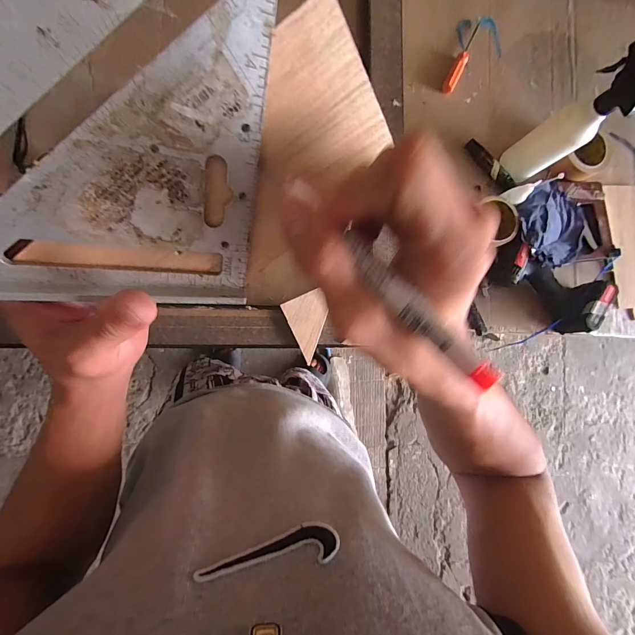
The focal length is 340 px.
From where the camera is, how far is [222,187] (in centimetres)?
15.0

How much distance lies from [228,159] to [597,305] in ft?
2.32

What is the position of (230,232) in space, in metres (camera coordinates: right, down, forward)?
(-0.042, -0.041, 0.162)

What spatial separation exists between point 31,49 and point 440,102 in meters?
0.73

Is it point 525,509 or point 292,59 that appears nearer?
point 292,59

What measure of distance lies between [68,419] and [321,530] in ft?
0.57

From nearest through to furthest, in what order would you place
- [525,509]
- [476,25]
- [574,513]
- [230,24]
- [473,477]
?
[230,24] < [525,509] < [473,477] < [476,25] < [574,513]

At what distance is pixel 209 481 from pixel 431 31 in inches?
33.98

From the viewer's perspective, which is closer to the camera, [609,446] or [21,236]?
[21,236]

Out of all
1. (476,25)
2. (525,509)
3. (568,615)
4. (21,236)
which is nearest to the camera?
(21,236)

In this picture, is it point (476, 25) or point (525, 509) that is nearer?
point (525, 509)

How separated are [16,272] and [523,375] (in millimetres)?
1757

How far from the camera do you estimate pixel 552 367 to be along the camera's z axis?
154.3cm

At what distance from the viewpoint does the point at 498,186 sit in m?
0.66

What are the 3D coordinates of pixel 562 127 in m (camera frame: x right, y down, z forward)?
(0.391, -0.302, 0.537)

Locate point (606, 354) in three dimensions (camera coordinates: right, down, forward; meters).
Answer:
(1.364, 0.174, 1.593)

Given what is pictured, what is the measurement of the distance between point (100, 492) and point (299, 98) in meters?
0.32

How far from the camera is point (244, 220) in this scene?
6.37 inches

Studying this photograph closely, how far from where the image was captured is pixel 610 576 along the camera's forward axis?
1.50 meters

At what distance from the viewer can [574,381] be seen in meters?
1.56

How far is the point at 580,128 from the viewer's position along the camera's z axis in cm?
52.1

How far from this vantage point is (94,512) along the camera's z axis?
270 mm

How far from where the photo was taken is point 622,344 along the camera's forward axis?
1605 millimetres
